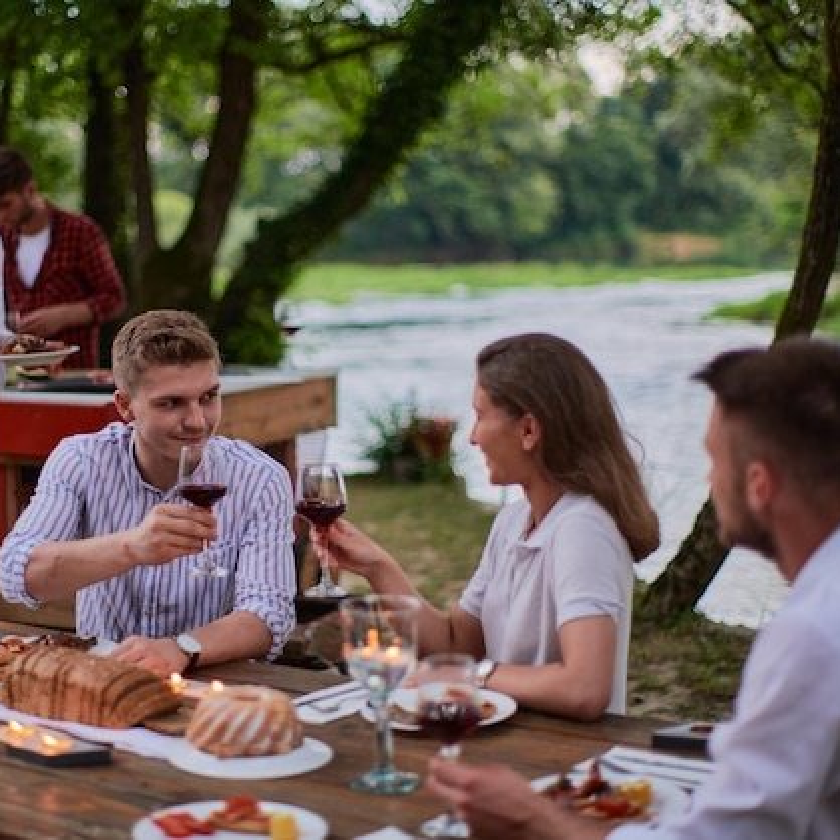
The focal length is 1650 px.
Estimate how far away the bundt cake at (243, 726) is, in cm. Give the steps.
Edges: (186, 729), (302, 729)
Real size ≈ 18.0 cm
Size in the image = 302 - 186 = 116 px
Distance = focal length × real size / size in the image = 1650 × 18.0 / 116 = 256.0 cm
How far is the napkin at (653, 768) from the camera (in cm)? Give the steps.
Edges: (585, 760), (705, 781)
Real size ≈ 18.1 cm
Size in the image = √((705 - 585)² + (781 - 760)²) = 122 px
Distance = focal length × real size / size in the image = 1650 × 18.1 / 122 = 244.8 cm
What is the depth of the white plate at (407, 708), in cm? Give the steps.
Edges: (359, 710), (518, 710)
Real size ≈ 26.3 cm
Size in the image = 518 - 359 = 159 px
Distance = focal length × real size / size in the image = 1650 × 26.3 / 159 = 272.9 cm
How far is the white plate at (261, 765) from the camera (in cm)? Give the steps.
Edges: (168, 761), (333, 757)
Real size ≈ 24.9 cm
Size in the image = √((333 - 168)² + (761 - 757)²) = 165 px
Distance = focal length × real size / size in the image = 1650 × 24.9 / 165 = 249.0 cm
